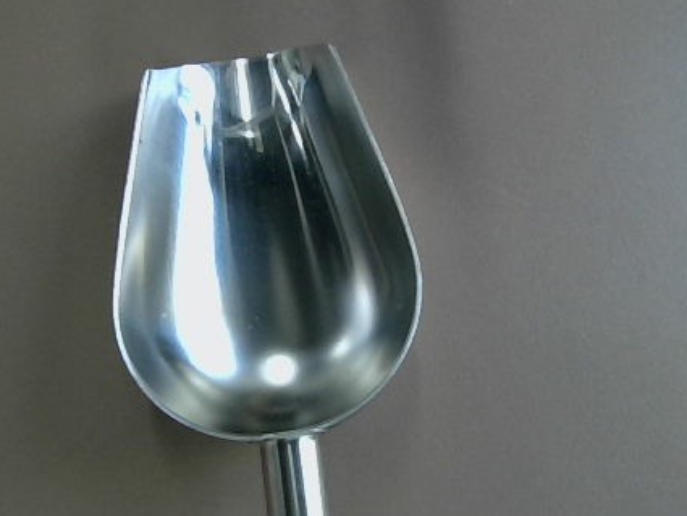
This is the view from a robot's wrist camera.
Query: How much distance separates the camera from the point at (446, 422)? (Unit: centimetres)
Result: 26.6 centimetres
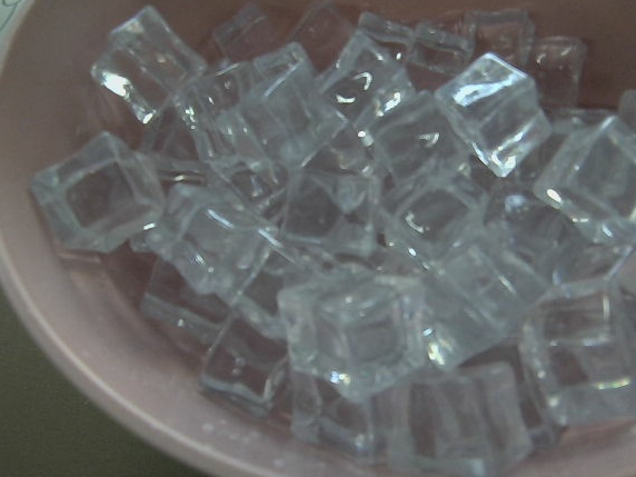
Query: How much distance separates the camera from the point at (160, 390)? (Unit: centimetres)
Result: 11.5 centimetres
